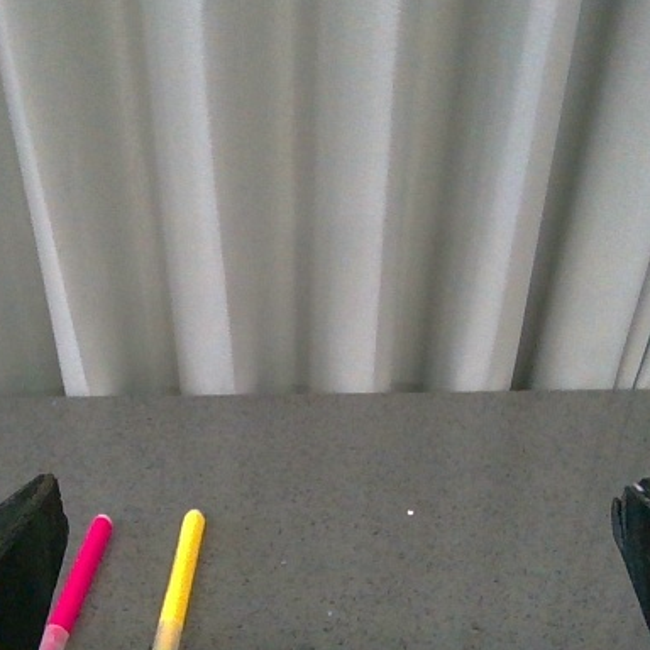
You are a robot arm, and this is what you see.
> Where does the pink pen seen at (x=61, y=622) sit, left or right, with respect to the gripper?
Going by the photo, left.
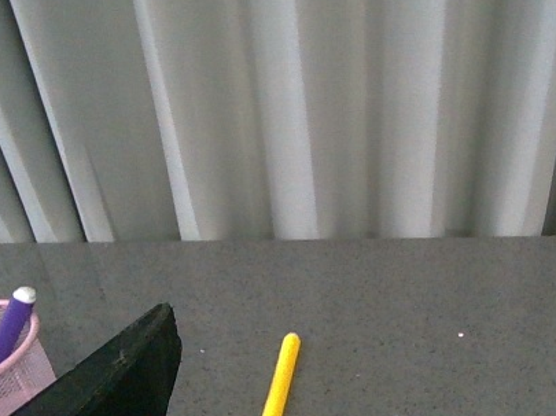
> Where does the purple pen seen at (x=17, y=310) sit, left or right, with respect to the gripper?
Going by the photo, left.
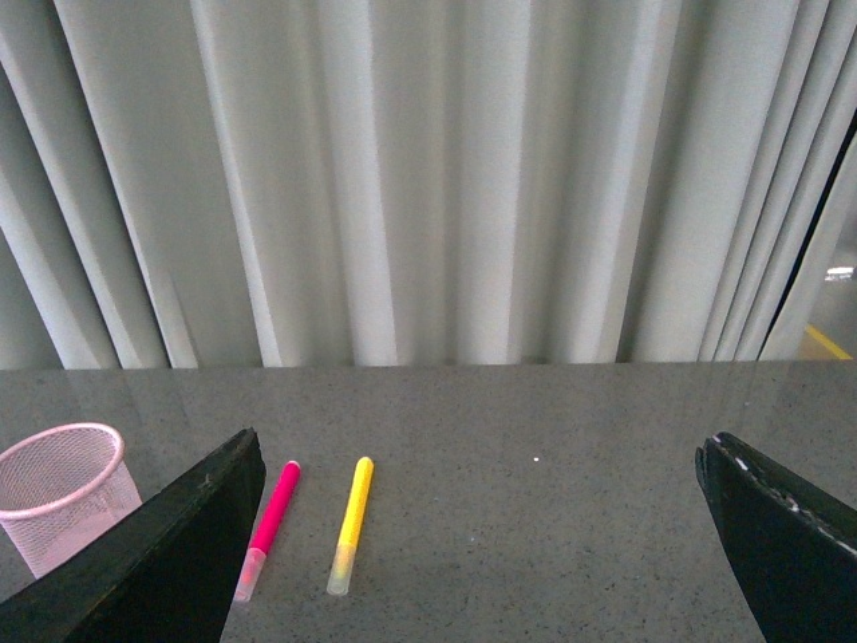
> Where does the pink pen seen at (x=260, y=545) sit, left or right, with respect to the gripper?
Going by the photo, left.
